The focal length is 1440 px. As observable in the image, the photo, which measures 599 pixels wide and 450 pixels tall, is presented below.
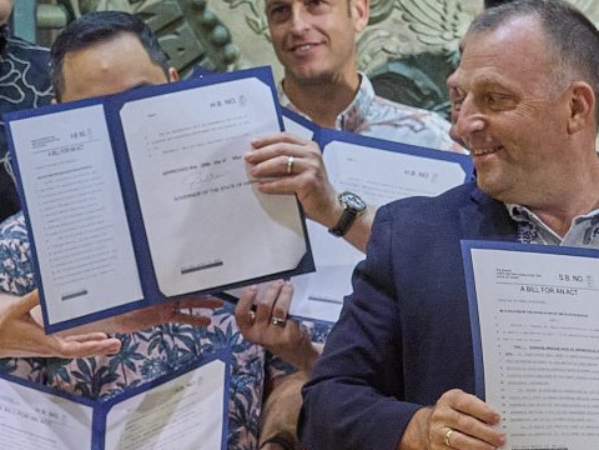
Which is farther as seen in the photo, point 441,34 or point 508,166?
point 441,34

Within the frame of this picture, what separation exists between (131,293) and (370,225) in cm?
53

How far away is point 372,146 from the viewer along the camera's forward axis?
2.98 metres

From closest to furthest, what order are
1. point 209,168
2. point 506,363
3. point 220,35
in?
point 506,363, point 209,168, point 220,35

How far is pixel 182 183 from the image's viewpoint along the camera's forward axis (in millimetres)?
2618

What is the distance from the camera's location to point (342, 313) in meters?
2.42

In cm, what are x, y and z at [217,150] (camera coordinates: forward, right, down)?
(263, -15, -13)

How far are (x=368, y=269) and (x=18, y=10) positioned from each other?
6.32 ft

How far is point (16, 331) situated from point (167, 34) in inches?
62.2

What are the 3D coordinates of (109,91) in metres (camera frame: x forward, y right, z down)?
(2.85, -0.38, -0.26)

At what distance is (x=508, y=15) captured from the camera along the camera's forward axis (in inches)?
96.6

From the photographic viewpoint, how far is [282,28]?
3.59m

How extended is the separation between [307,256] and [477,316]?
0.62 m

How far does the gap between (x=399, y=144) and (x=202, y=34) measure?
1.25 metres

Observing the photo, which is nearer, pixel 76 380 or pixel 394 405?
pixel 394 405

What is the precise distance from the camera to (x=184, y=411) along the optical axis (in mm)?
2657

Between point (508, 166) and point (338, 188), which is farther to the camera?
point (338, 188)

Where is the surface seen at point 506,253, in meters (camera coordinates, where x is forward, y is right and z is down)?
(2.13, 0.31, 0.04)

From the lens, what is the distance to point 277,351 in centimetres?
286

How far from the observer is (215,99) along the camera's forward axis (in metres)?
2.63

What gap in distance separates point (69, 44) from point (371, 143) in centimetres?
65

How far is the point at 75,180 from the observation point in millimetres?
2584

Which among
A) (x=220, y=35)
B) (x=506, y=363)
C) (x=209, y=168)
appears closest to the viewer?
(x=506, y=363)
